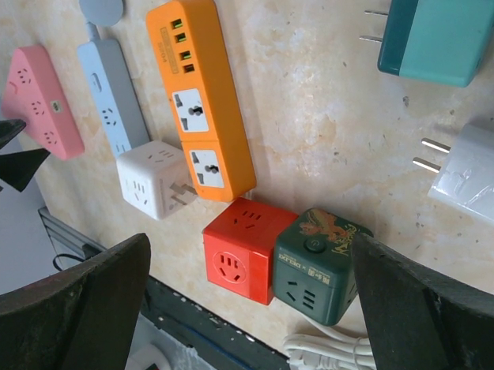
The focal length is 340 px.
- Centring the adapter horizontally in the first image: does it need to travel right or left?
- left
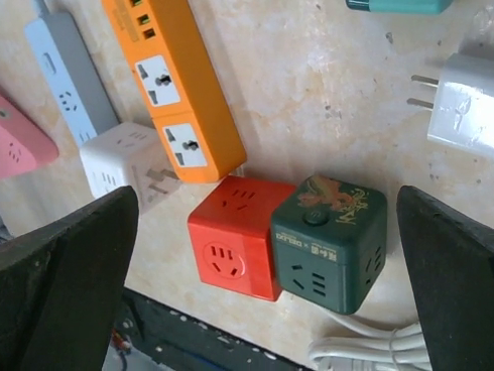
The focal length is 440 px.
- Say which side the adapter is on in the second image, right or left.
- right
